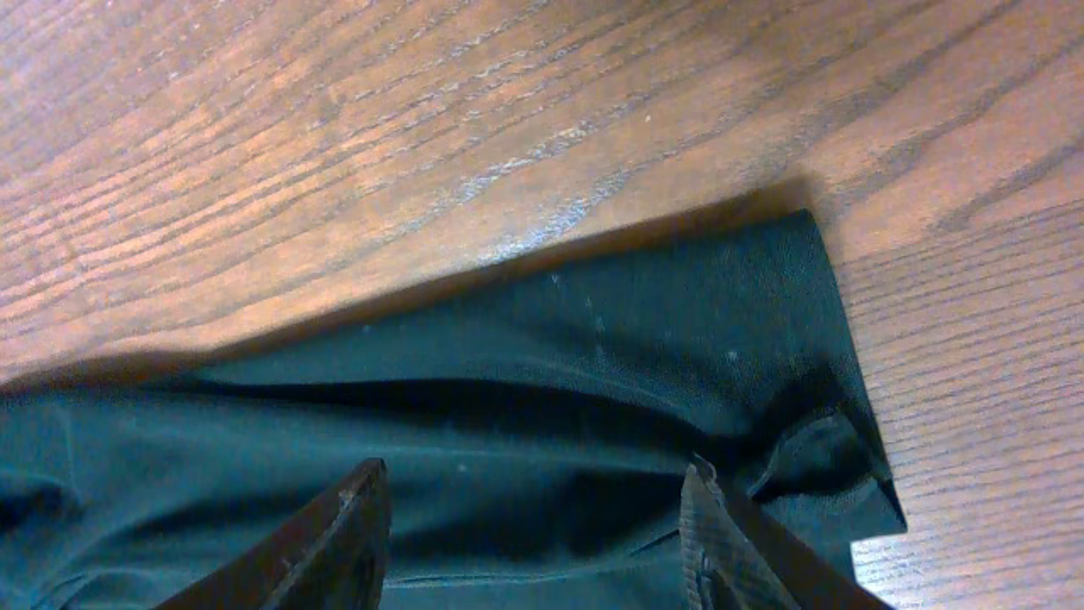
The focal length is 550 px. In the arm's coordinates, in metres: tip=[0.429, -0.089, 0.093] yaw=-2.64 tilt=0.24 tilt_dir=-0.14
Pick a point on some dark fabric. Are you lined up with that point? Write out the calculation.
Dark fabric: at (536, 395)
Spot straight below the gripper: (593, 325)
Offset right in the image ≈ -0.020 m
Offset up in the image ≈ -0.030 m
Image right, in the arm's axes = (cos(yaw), sin(yaw)) = (cos(-2.64), sin(-2.64)) = (-0.877, -0.481)
Image up, in the arm's axes = (-sin(yaw), cos(yaw)) = (0.481, -0.877)
Move = offset right × image right + offset up × image up = -0.020 × (-0.877, -0.481) + (-0.030) × (0.481, -0.877) = (0.003, 0.036) m
Goal = tip + move = (0.429, -0.089) + (0.003, 0.036) = (0.432, -0.053) m
Length of the move = √(0.003² + 0.036²) = 0.036 m
Lined up (within 0.02 m)? 0.036 ≥ 0.02, so no
